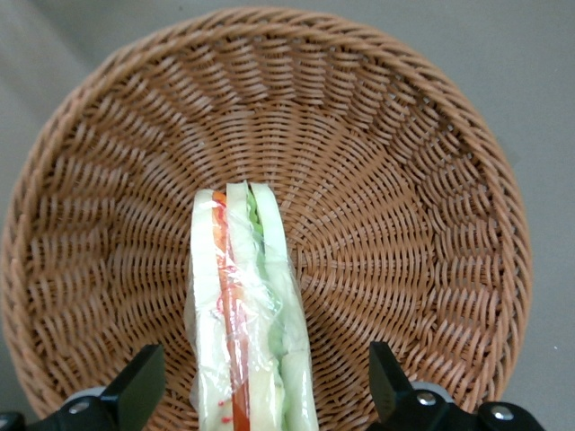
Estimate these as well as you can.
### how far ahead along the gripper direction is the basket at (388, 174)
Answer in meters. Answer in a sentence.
In the gripper's forward direction, the gap from the tips to the basket at (388, 174) measures 0.086 m.

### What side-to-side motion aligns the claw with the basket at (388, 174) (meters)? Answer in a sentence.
Laterally, the basket at (388, 174) lies away from the gripper tips by 0.079 m right.

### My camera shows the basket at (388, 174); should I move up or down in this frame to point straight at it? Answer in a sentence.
In the wrist camera image, pointing straight at the basket at (388, 174) requires the gripper to move up.

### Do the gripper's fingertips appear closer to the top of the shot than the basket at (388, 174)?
No.

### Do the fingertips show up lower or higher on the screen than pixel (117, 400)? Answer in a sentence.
The fingertips are higher in the image.

